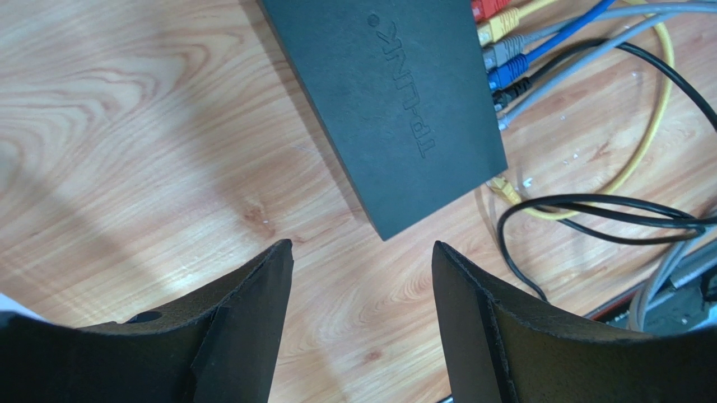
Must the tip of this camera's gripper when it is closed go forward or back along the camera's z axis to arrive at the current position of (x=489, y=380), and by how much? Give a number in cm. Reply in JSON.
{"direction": "back", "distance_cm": 6.8}

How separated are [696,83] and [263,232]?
0.378m

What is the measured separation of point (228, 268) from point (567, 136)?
0.896 ft

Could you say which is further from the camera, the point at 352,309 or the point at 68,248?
the point at 352,309

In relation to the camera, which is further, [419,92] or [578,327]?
[419,92]

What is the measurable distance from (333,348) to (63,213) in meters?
0.208

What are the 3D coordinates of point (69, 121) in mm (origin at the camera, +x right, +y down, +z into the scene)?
(-145, -41, 177)

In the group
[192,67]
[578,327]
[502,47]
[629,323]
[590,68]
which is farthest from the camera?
[629,323]

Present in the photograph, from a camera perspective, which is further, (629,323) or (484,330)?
(629,323)

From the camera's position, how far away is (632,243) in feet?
1.209

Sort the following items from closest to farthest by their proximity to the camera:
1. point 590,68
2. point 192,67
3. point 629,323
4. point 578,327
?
point 578,327
point 192,67
point 590,68
point 629,323

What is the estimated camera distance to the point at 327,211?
0.803 feet

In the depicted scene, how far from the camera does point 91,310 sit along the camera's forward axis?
0.220 meters

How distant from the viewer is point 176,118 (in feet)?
0.631

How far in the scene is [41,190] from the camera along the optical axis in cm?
18.5

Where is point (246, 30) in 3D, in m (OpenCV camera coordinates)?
(-0.060, -0.090, 0.186)

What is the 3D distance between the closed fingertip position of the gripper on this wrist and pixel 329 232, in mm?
105

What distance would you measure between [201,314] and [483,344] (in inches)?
2.50

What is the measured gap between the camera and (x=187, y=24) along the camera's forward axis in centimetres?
17.6

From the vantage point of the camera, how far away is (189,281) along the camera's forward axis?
0.234m

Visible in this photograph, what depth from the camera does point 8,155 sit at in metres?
0.175

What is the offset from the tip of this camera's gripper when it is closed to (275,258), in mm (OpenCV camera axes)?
(-28, -1, -30)

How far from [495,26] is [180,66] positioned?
0.577 feet

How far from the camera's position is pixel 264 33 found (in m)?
0.189

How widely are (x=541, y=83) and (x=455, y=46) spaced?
0.092 m

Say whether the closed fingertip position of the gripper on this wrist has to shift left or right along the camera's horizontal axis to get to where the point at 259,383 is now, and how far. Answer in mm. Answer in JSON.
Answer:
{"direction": "left", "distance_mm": 29}

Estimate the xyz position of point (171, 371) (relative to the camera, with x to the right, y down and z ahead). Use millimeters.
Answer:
(-30, 26, 57)
